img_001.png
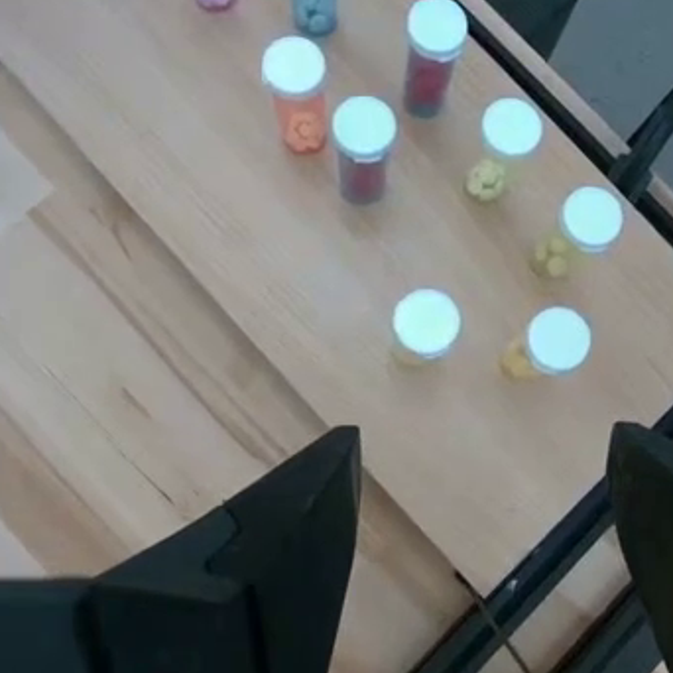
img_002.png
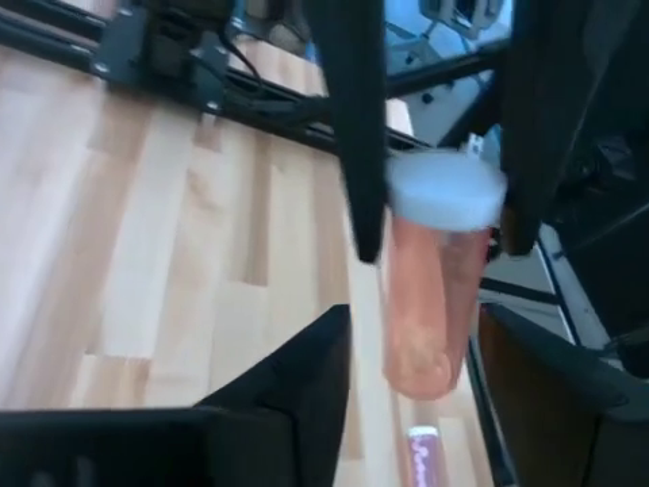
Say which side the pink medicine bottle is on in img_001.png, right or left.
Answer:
right
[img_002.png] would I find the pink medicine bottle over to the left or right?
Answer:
right
